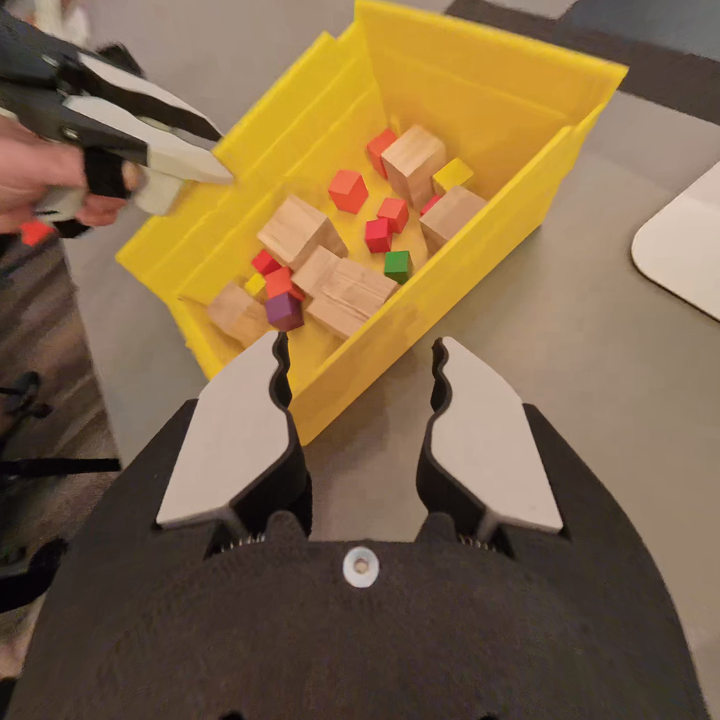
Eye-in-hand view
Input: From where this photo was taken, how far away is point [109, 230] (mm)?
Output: ~483mm
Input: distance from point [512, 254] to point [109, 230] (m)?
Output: ~0.589m
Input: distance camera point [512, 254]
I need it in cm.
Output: ~24.2cm
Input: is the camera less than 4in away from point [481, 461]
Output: yes
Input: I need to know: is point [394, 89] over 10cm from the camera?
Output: yes
